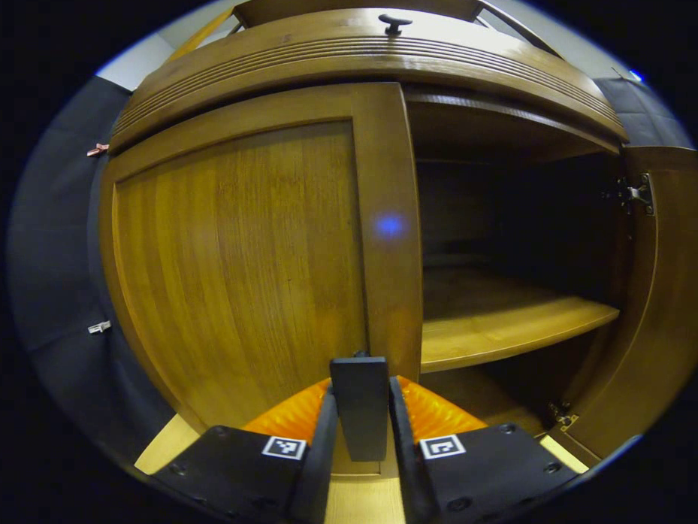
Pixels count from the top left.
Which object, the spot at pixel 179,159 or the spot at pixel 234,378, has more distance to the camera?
spot at pixel 234,378

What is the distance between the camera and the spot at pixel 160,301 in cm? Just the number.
15.4

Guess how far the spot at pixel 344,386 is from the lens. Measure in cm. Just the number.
11.5

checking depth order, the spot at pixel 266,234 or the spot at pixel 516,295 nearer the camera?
spot at pixel 266,234

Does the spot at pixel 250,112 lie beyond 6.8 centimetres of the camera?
Yes.

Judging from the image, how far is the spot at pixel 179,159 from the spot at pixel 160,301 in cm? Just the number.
12.9

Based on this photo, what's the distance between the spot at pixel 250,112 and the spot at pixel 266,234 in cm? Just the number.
9.8

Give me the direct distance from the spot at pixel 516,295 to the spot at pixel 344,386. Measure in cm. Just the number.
27.8

